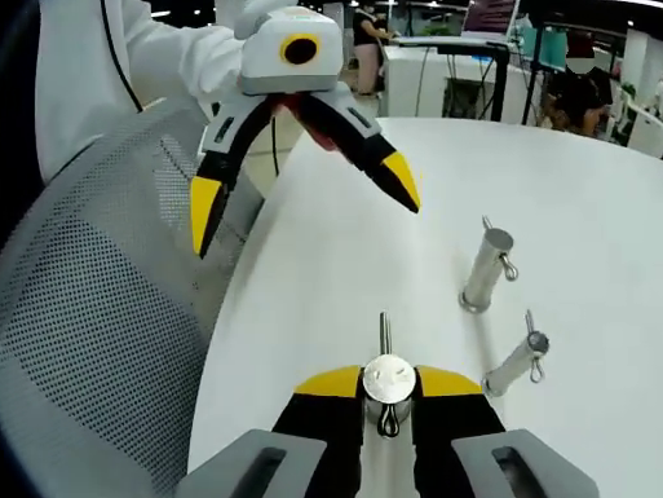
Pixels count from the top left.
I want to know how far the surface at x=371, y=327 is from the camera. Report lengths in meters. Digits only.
0.183
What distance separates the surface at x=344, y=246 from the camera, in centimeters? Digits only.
24.4
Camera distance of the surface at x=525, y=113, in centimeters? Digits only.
132.6
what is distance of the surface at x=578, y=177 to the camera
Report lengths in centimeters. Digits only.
28.4
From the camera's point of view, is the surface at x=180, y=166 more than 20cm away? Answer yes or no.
Yes
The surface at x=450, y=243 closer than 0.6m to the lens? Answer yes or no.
Yes
